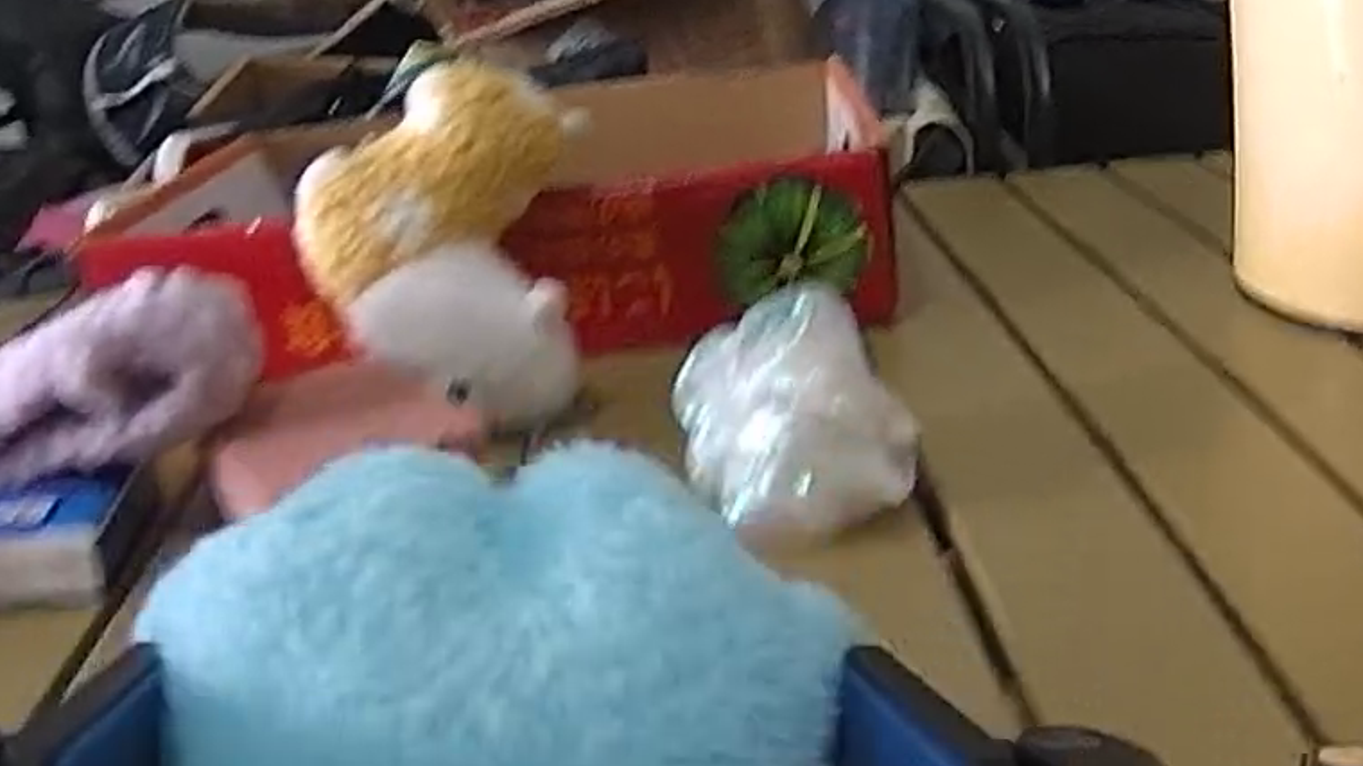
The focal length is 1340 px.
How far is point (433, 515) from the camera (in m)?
0.13
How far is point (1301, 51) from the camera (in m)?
0.41
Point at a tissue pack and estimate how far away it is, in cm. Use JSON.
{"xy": [33, 542], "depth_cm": 38.1}
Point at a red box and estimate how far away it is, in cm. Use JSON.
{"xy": [687, 228], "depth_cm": 49.4}
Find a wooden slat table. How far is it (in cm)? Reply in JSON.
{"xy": [1315, 497], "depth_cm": 32.0}
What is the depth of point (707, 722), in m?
0.12
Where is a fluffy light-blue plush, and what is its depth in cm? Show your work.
Pixel: (490, 713)
Endpoints: (164, 746), (835, 733)
Apparent span = sqrt((835 - 164)^2 + (746 - 733)^2) = 671 px
Physical span ≈ 6.4 cm
Depth = focal length * physical span / apparent span = 1340 * 6.4 / 671 = 12.8 cm
